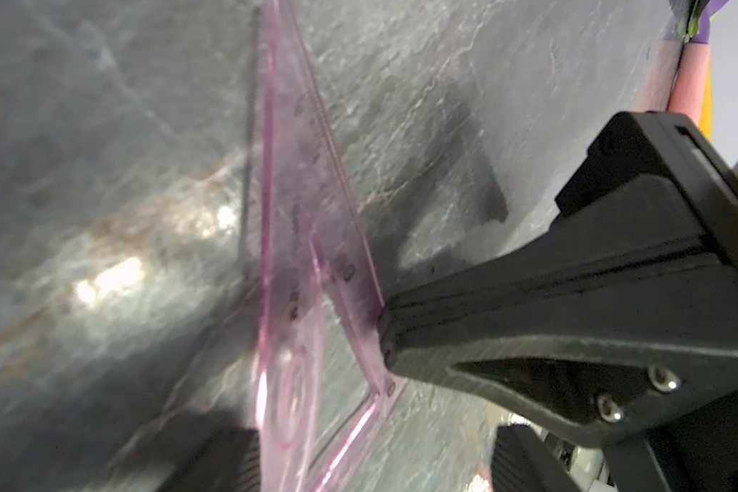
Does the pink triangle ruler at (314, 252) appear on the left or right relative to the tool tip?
left

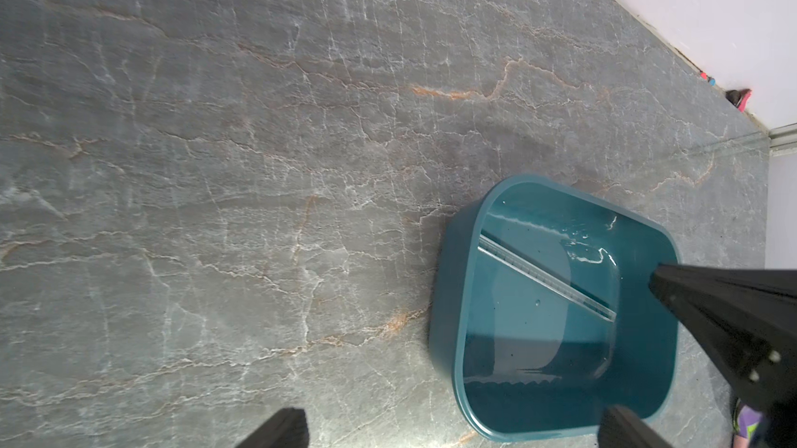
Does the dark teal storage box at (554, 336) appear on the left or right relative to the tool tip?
right

